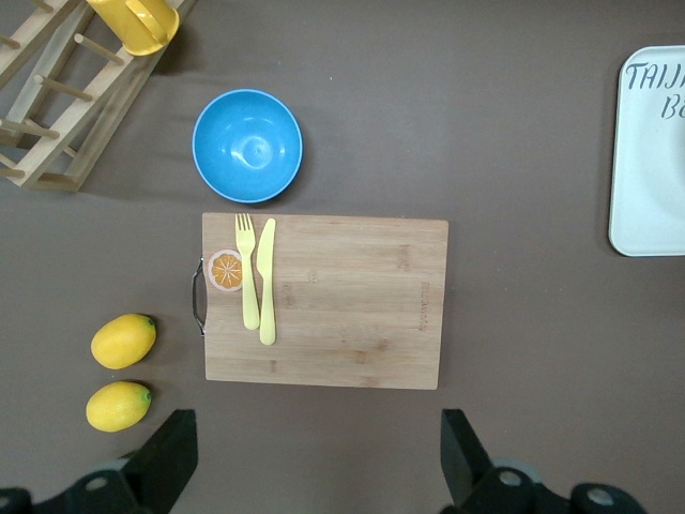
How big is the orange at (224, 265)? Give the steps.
Real size ≈ 5.5 cm
Edges: (224, 250), (224, 290)
Size in the image = 290 - 250 = 40 px
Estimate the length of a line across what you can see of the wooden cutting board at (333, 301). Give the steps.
Real size ≈ 32.2 cm
Edges: (207, 297), (443, 305)
Size in the image = √((443 - 207)² + (305 - 297)²) = 236 px
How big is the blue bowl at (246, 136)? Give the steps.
Real size ≈ 13.4 cm
Edges: (207, 106), (286, 185)
Size in the image = √((286 - 207)² + (185 - 106)²) = 112 px
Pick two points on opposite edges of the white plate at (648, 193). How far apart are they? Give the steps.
Real size ≈ 26.7 cm
Edges: (647, 47), (647, 255)
Size in the image = 255 - 47 = 208 px
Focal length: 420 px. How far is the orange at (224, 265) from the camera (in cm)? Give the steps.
Distance from the camera = focal length · real size / size in the image = 420 · 5.5 / 40 = 57.8 cm
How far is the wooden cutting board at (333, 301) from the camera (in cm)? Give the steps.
Distance from the camera = focal length · real size / size in the image = 420 · 32.2 / 236 = 57.3 cm
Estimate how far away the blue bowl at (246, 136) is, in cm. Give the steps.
Distance from the camera = focal length · real size / size in the image = 420 · 13.4 / 112 = 50.2 cm
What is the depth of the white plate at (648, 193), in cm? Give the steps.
Distance from the camera = focal length · real size / size in the image = 420 · 26.7 / 208 = 53.9 cm
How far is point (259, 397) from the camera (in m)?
0.603
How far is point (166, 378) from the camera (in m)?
0.602
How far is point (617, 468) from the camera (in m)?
0.606
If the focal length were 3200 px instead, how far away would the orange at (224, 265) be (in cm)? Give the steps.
Distance from the camera = focal length · real size / size in the image = 3200 · 5.5 / 40 = 440.0 cm
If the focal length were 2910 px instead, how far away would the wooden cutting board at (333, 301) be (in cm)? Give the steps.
Distance from the camera = focal length · real size / size in the image = 2910 · 32.2 / 236 = 397.0 cm
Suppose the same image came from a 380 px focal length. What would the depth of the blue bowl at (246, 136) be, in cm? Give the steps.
Distance from the camera = focal length · real size / size in the image = 380 · 13.4 / 112 = 45.5 cm
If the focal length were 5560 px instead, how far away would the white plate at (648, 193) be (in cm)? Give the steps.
Distance from the camera = focal length · real size / size in the image = 5560 · 26.7 / 208 = 713.7 cm
